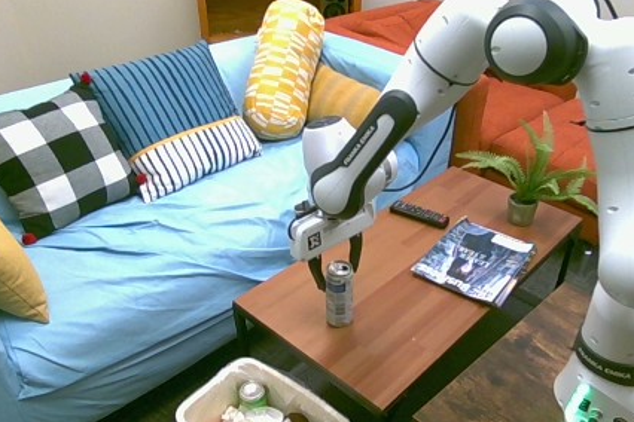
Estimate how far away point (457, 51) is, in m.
0.803
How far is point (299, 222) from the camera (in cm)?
109.8
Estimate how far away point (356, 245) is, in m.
1.219
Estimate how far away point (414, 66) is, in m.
0.846
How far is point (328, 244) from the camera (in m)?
1.149
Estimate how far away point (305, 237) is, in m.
1.101
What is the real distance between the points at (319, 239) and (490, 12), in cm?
52.5
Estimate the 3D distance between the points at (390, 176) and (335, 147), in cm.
10.9
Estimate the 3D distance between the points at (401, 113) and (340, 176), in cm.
14.7
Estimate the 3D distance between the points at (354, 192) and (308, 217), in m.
0.193
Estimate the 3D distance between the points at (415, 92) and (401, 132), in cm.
6.1
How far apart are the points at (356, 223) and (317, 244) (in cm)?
10.1
